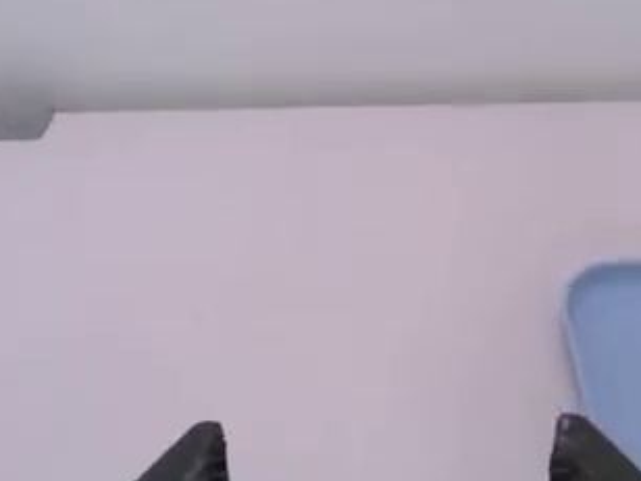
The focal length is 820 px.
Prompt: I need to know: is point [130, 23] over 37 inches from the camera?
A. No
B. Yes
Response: A

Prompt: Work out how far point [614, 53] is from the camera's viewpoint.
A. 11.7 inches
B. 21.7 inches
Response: B

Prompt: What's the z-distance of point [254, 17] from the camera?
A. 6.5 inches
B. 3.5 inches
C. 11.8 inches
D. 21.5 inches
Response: D

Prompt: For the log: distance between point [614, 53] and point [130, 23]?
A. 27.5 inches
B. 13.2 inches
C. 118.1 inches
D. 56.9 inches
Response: B

